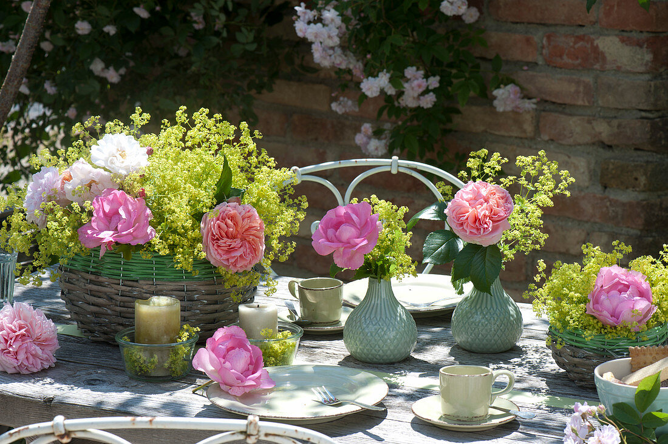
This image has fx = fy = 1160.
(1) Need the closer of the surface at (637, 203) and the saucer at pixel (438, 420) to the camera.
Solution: the saucer at pixel (438, 420)
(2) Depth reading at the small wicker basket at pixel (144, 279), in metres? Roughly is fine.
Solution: 1.6m
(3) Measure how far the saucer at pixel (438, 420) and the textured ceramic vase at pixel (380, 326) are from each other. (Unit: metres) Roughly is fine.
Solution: 0.2m
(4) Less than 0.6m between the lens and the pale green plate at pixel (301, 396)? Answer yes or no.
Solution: no
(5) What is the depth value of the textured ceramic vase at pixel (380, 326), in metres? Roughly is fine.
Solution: 1.6m
